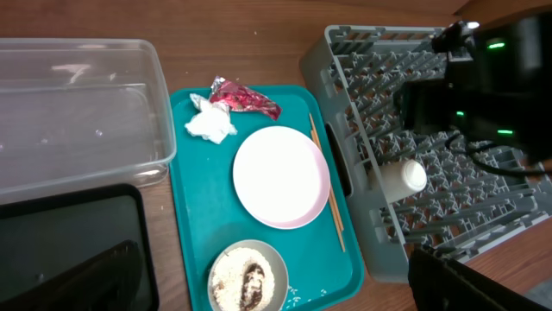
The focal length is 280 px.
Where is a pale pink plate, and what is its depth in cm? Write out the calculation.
Position in the image: (280, 165)
Opposite edges: (281, 126), (281, 228)
Span in the image = 228 - 126 = 102 px
Actual span ~ 18.6 cm
Distance from the camera = focal length * actual span / span in the image = 280 * 18.6 / 102 = 51.1 cm
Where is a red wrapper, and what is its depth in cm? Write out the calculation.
Position in the image: (244, 99)
Opposite edges: (211, 88), (280, 114)
Span in the image = sqrt((280 - 211)**2 + (114 - 88)**2) = 74 px
Actual span ~ 13.6 cm
Distance from the camera = focal length * actual span / span in the image = 280 * 13.6 / 74 = 51.5 cm
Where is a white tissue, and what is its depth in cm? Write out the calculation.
Position in the image: (210, 125)
Opposite edges: (205, 139), (217, 102)
Span in the image = sqrt((217 - 205)**2 + (139 - 102)**2) = 39 px
Actual span ~ 6.7 cm
Distance from the camera = focal length * actual span / span in the image = 280 * 6.7 / 39 = 48.1 cm
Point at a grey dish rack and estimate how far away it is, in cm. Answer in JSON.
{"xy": [474, 207], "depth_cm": 65.0}
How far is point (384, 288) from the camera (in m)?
0.53
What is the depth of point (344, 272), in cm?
51.2
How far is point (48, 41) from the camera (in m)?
0.35
